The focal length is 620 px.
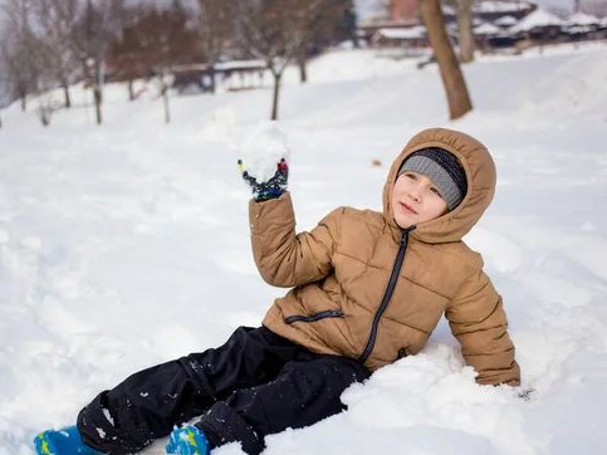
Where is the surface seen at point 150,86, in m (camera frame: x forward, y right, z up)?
(36.68, -9.06, 8.36)

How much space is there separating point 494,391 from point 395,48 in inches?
1752

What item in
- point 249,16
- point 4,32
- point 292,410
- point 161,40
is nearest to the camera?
point 292,410

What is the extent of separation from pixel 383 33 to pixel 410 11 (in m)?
3.47

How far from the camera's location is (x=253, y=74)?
39304 mm

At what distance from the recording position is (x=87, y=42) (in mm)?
27229

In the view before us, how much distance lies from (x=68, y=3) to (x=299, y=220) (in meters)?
26.7

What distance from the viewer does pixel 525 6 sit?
43.1 metres

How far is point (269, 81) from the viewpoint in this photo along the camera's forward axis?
37.7 metres

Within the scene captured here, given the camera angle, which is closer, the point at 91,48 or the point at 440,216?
the point at 440,216

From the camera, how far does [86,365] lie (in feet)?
7.66

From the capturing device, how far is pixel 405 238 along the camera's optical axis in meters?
2.04

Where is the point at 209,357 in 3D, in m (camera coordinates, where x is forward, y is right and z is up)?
(1.99, -0.30, -0.42)

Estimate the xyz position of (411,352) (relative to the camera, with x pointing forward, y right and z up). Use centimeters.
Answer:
(209, 37, -43)

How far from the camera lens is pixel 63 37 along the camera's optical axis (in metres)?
27.6

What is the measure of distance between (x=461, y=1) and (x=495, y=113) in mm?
9123

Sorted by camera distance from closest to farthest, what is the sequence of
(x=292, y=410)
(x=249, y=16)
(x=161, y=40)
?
(x=292, y=410) < (x=249, y=16) < (x=161, y=40)

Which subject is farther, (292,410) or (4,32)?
(4,32)

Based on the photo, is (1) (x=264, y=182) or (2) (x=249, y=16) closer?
(1) (x=264, y=182)

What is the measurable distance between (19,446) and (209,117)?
2133 cm

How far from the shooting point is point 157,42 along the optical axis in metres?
26.6

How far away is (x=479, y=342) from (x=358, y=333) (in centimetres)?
40

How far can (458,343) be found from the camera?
7.50 feet
